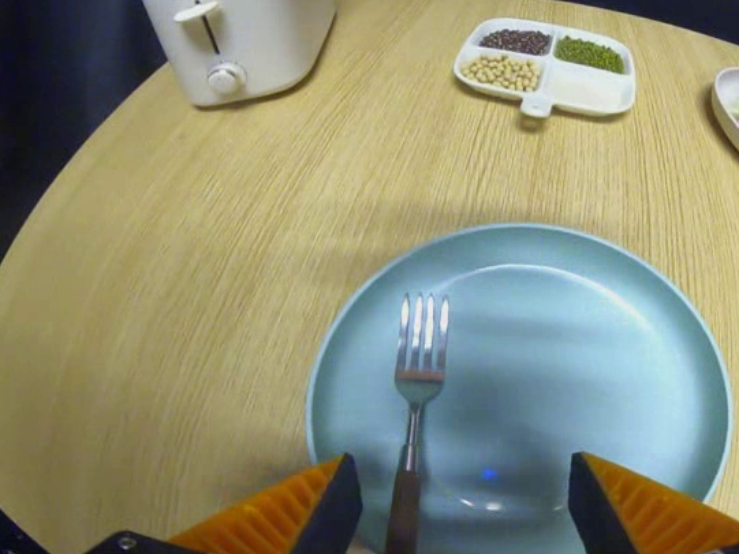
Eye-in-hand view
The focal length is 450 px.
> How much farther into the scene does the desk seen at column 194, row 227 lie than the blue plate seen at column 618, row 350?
4.0 inches
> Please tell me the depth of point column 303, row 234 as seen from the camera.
11.0 inches
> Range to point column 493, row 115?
12.4 inches
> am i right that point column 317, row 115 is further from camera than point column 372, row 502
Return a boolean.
true
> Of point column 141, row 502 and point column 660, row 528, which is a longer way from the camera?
point column 141, row 502
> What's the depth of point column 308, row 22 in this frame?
13.1 inches
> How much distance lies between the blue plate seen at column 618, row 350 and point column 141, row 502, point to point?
11.2 inches
